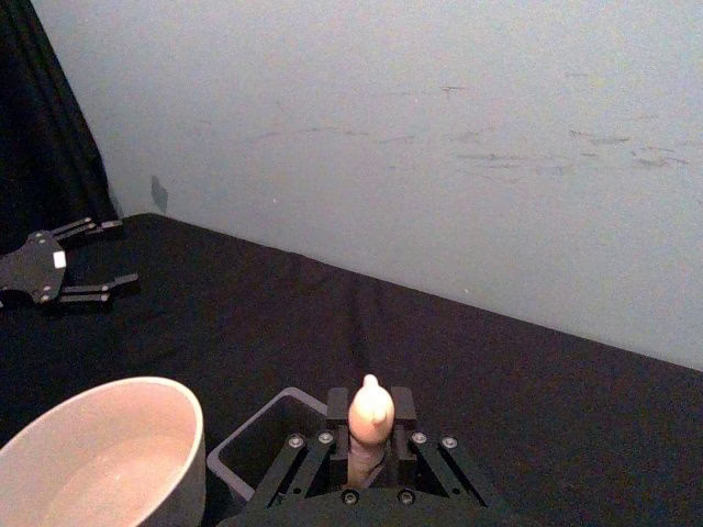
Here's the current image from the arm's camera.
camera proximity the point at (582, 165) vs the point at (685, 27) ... point at (685, 27)
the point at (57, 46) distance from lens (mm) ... 800
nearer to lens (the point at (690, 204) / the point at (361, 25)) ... point at (690, 204)
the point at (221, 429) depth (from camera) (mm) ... 361
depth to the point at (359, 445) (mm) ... 147
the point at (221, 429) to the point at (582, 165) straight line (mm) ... 362
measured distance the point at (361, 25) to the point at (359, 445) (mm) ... 380
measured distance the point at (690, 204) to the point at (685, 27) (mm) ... 115
